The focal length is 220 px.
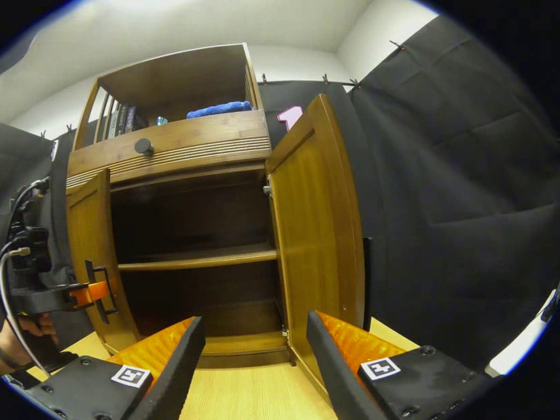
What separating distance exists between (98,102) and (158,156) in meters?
1.248

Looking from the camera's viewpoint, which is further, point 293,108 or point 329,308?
point 293,108

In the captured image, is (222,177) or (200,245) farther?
(200,245)

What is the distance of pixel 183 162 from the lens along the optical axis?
0.450 meters

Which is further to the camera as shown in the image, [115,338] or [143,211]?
[143,211]

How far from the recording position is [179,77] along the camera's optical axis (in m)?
0.665

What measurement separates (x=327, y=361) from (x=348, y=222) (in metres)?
0.129

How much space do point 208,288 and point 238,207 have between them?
40.2cm

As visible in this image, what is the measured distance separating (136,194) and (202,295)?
543mm

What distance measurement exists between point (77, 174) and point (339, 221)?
0.663 m

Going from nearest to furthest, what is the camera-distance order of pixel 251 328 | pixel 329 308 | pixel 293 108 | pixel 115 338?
pixel 329 308
pixel 115 338
pixel 251 328
pixel 293 108

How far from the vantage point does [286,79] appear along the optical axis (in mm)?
1326

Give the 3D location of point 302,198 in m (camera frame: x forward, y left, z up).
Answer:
(0.299, -0.031, 0.018)

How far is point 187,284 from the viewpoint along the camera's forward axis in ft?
2.584

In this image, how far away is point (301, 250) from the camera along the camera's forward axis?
1.032ft

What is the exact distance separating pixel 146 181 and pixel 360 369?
0.553 meters

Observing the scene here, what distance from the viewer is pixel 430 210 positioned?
3.130 feet

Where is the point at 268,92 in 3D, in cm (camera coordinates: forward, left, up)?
(123.0, 4.6, 87.9)

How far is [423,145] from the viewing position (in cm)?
95.4

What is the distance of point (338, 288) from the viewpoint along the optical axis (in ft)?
0.663

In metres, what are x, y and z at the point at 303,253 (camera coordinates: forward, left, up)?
(0.309, -0.035, -0.072)

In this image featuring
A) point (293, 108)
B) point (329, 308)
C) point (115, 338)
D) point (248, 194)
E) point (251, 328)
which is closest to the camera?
point (329, 308)

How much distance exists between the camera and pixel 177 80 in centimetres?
68.5
